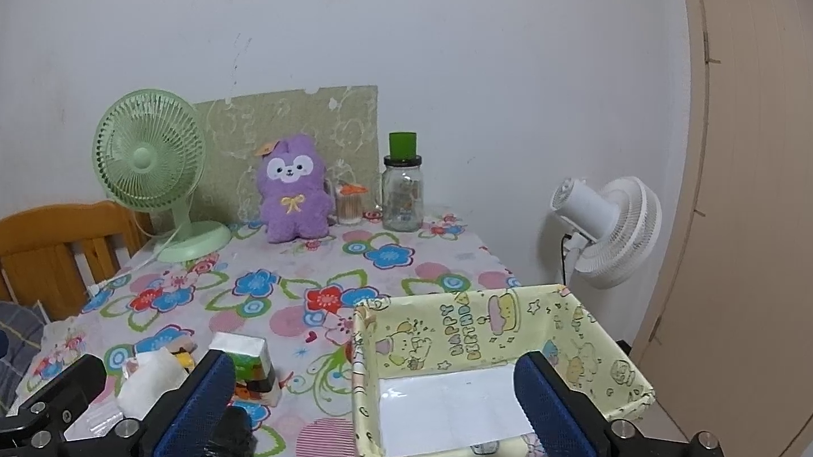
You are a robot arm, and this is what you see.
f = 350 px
Prompt: If a cloth were dragged sideways across the view toward the left, which would be the final one it met, the purple plush or the white floor fan?
Response: The purple plush

Prompt: In the camera image, which one lacks the other on its right side: the purple plush or the white floor fan?
Response: The white floor fan

